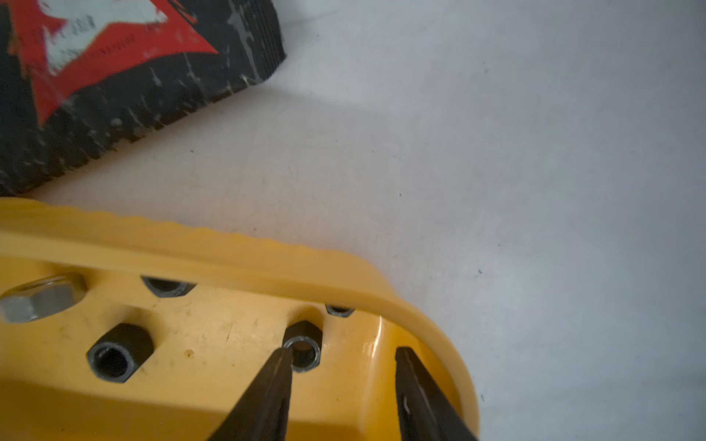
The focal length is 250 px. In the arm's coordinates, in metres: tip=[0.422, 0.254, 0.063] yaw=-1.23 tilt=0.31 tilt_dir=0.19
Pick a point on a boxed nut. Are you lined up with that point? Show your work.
Boxed nut: at (304, 350)
Spot straight below the gripper: (342, 313)
Error right in the image ~ -0.020 m
Error up in the image ~ -0.020 m
Image right, in the arm's axes = (cos(yaw), sin(yaw)) = (cos(-1.23), sin(-1.23)) = (0.334, -0.942)
Image up, in the arm's axes = (-sin(yaw), cos(yaw)) = (0.942, 0.334)
Move = error right * image right + error up * image up = -0.020 * (0.334, -0.942) + (-0.020) * (0.942, 0.334) = (-0.026, 0.012) m
Goal = tip + move = (0.422, 0.254) + (-0.026, 0.012) = (0.396, 0.266) m
Length of the move = sqrt((-0.026)**2 + 0.012**2) = 0.029 m
Lined up (within 0.02 m)? 0.029 >= 0.02, so no
